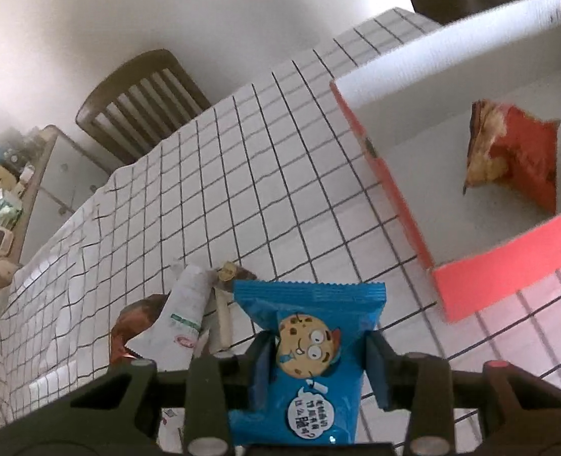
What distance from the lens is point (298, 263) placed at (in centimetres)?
36.8

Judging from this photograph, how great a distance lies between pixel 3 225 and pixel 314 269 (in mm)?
950

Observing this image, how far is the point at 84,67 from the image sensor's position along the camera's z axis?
1040mm

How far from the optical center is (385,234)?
1.102ft

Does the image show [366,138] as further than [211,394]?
Yes

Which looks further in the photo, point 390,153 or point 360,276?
point 390,153

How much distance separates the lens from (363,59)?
0.49 meters

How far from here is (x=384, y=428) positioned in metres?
0.25

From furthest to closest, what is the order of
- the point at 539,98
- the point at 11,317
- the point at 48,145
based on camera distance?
1. the point at 48,145
2. the point at 11,317
3. the point at 539,98

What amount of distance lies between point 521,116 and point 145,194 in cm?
53.4

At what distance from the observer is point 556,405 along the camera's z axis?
0.06m

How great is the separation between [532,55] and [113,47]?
1.15 metres

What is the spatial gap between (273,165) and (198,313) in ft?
0.67

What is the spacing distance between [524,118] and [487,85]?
11.0cm

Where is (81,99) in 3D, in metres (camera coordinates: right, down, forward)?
(-0.693, -0.446, 1.116)

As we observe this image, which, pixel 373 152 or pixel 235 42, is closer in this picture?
pixel 373 152

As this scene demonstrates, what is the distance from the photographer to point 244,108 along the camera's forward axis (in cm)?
56.7

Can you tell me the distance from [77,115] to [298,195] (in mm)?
1057

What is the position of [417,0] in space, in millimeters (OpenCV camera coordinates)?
(777, -1395, 1867)

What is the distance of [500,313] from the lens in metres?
0.25

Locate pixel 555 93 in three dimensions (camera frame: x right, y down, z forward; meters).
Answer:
(0.292, -0.154, 0.310)

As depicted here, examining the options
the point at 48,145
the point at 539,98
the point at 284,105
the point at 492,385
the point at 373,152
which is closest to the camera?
the point at 492,385

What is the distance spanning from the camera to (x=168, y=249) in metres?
0.48
